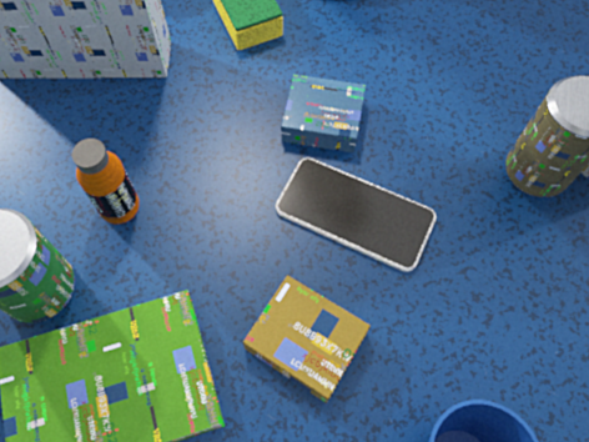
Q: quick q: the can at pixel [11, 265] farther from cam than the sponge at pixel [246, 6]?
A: no
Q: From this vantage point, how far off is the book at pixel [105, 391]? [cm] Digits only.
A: 51.8
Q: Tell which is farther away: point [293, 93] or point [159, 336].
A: point [293, 93]
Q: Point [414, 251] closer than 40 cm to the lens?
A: no
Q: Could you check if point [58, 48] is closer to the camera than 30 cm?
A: no
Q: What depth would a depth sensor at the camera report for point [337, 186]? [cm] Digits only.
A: 61.9
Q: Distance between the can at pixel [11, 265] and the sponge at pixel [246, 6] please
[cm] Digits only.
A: 39.7
